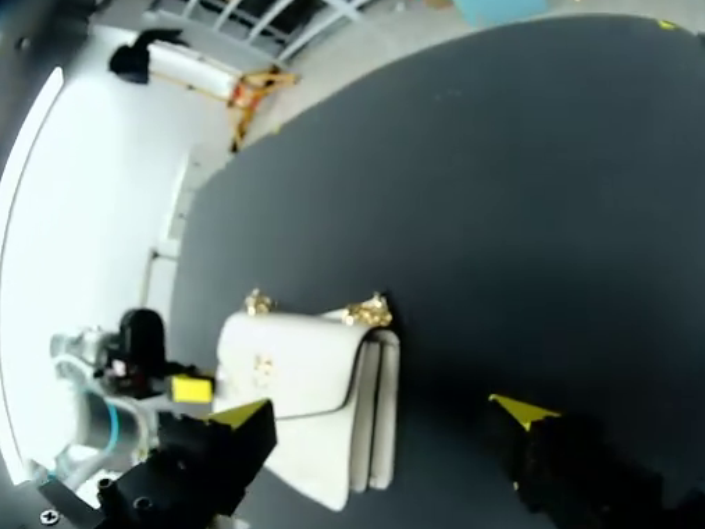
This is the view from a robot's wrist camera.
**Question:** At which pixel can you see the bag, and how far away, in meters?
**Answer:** column 294, row 377, 0.199 meters

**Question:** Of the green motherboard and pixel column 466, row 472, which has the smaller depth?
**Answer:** Not in this picture.

